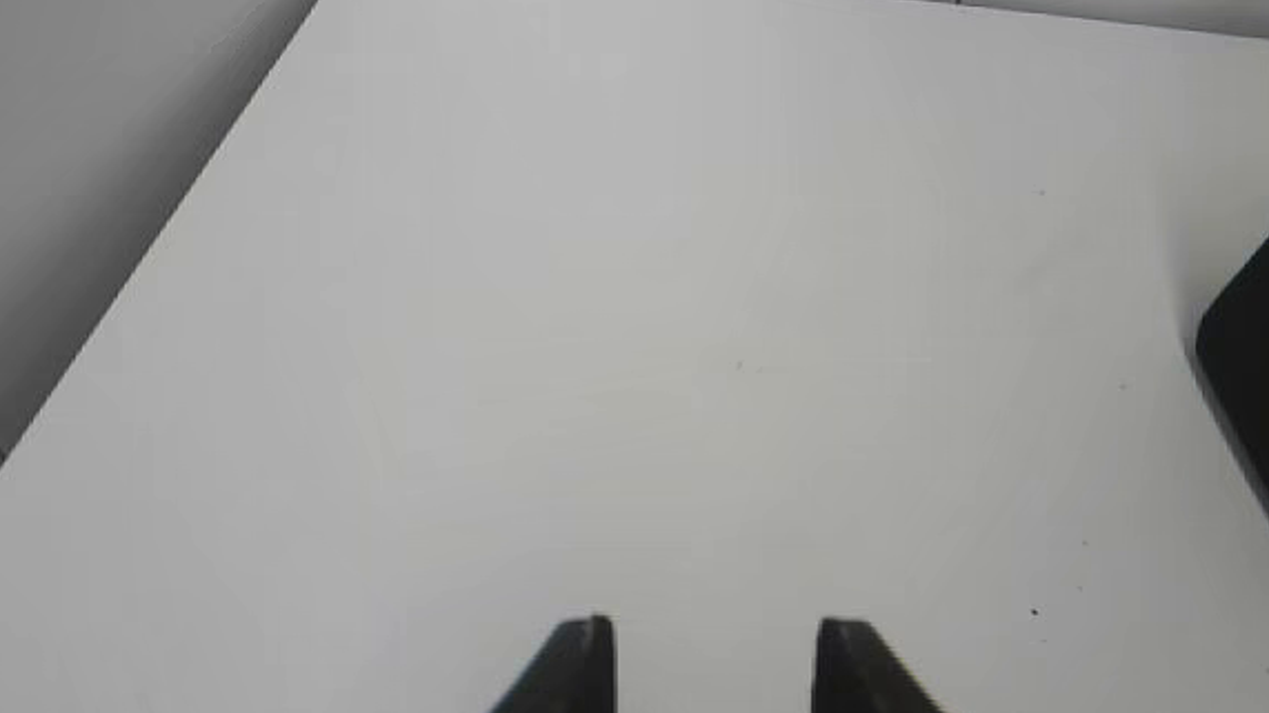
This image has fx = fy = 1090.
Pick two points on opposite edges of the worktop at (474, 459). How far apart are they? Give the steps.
Real span ≈ 46.4 cm
Endpoints: (12, 459), (1232, 459)
Span in pixels = 1232 - 12 = 1220 px
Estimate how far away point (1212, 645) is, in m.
0.380
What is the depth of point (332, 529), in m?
0.386
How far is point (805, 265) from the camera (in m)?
0.507
